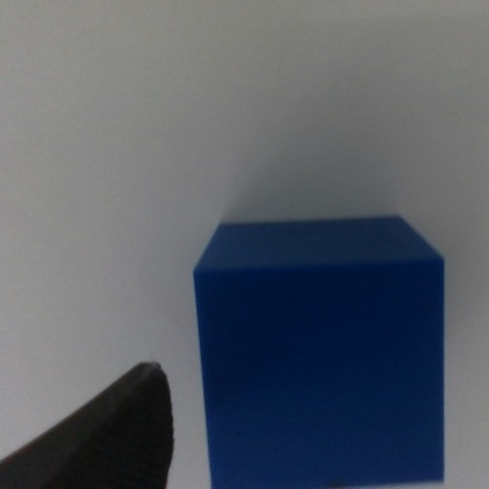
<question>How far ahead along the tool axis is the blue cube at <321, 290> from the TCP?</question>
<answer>1.7cm</answer>
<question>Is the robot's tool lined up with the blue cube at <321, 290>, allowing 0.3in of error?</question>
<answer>no</answer>
